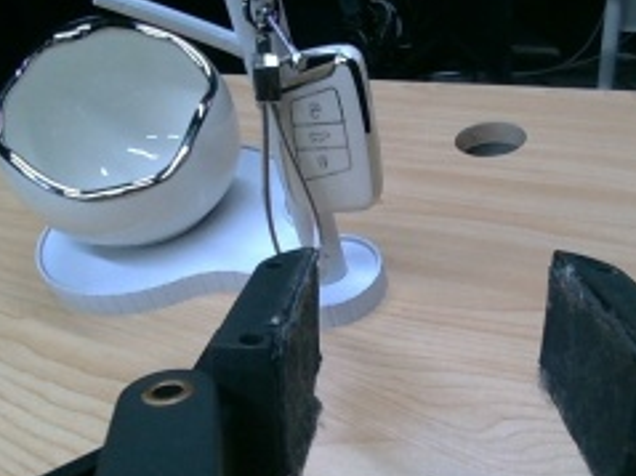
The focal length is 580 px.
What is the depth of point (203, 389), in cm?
7.0
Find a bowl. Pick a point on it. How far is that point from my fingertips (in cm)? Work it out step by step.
Where the fingertips would meet: pixel (430, 310), depth ≈ 11.2 cm
Bowl: pixel (113, 118), depth ≈ 37.3 cm
Ahead = object depth − fingertip depth = 37.3 − 11.2 = 26.1 cm
Right of the fingertips ≈ -18.5 cm
Down from the fingertips ≈ -10.9 cm
Total distance = √(ahead² + right² + down²) = √(26.1² + (-18.5)² + (-10.9)²) = 33.8 cm
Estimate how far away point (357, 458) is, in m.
0.235
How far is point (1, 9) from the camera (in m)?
1.097
